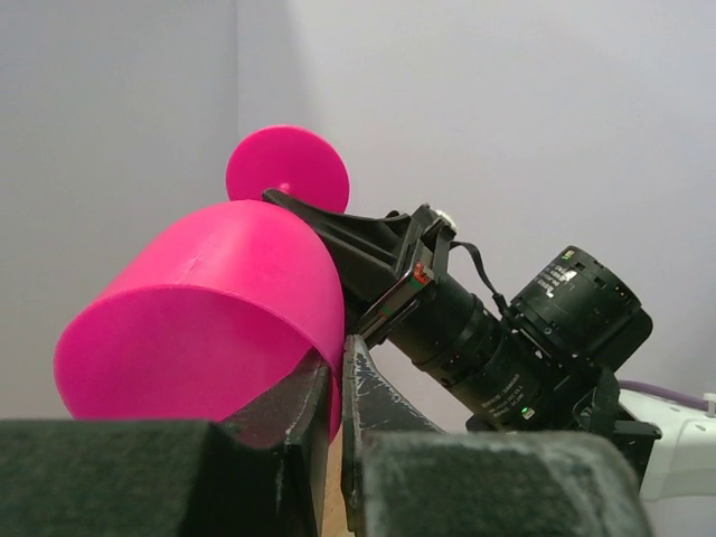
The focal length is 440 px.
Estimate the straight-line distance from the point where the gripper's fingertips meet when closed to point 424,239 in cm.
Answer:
15.2

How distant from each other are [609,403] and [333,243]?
0.191m

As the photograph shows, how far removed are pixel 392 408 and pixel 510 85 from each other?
65.6cm

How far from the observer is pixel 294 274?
12.8 cm

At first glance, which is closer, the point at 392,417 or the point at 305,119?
the point at 392,417

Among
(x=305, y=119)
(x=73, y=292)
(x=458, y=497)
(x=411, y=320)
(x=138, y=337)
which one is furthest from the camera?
(x=305, y=119)

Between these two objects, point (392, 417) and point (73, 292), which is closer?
point (392, 417)

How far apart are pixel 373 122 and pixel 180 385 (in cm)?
67.7

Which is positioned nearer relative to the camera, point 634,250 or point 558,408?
point 558,408

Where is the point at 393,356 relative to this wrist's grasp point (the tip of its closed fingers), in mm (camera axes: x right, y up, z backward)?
(62, -127, -642)

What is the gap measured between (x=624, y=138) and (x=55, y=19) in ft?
2.556

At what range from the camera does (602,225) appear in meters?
0.615

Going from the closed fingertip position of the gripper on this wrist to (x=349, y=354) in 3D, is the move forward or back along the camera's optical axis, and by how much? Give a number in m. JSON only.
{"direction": "back", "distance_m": 0.026}

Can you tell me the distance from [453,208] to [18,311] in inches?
25.82

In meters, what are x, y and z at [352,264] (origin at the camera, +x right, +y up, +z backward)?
(-0.005, 0.004, -0.219)

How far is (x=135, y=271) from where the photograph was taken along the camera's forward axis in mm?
118

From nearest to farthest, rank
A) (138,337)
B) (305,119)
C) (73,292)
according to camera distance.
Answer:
1. (138,337)
2. (73,292)
3. (305,119)

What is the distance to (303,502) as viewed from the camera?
0.241 ft

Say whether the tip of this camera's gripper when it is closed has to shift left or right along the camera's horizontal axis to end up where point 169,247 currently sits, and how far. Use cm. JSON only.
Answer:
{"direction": "left", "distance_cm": 4.7}

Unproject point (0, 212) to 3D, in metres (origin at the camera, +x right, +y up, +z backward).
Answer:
(-0.477, 0.079, -0.564)

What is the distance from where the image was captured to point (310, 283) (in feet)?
0.431

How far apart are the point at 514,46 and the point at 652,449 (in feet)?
1.835

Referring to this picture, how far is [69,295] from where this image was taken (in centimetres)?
65.4

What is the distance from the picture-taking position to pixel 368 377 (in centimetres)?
10.4

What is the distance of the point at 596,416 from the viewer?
253 millimetres

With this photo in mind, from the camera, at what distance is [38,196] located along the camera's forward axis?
0.597m

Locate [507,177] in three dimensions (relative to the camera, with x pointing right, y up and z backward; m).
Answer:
(0.218, 0.144, -0.658)
